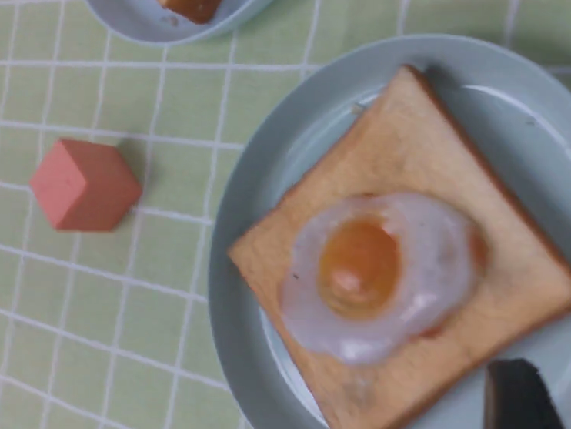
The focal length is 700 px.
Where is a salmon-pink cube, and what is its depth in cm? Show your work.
Pixel: (84, 182)
Edge pixels: (52, 225), (115, 149)
Apparent size = sqrt((115 - 52)**2 + (225 - 149)**2) = 99 px
True size ~ 5.4 cm
Distance from the camera = focal length * true size / apparent size = 700 * 5.4 / 99 = 38.2 cm
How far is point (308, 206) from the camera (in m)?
0.296
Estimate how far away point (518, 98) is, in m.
0.262
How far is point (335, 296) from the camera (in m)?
0.277
